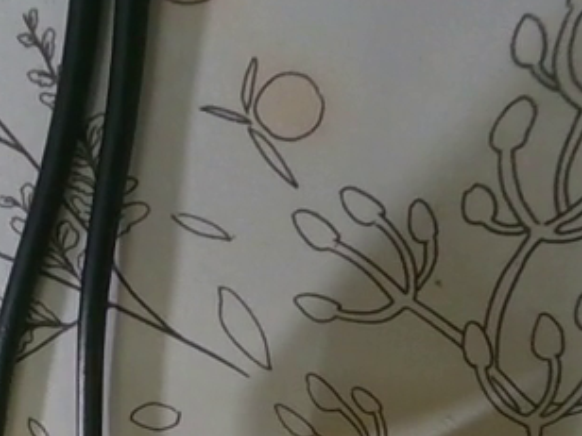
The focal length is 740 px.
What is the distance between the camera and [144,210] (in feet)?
0.263

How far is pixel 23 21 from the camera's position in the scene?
0.241 ft

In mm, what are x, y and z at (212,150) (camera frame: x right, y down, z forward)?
(-8, -7, 77)

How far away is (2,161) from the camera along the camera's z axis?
0.258ft

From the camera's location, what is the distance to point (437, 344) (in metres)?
0.084

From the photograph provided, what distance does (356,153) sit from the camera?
0.077 metres

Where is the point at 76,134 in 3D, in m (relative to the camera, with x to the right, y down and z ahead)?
(-0.023, -0.009, 0.076)

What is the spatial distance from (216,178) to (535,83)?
3.2 centimetres

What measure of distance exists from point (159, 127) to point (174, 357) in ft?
0.091

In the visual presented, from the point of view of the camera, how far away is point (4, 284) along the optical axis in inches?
3.30

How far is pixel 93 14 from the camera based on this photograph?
0.237 feet

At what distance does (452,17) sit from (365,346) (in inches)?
1.40

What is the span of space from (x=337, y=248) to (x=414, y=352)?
1.5 centimetres

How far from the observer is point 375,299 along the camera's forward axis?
0.083 meters

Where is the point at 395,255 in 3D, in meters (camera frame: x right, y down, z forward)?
(0.011, 0.004, 0.081)

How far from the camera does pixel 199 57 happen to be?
74 mm
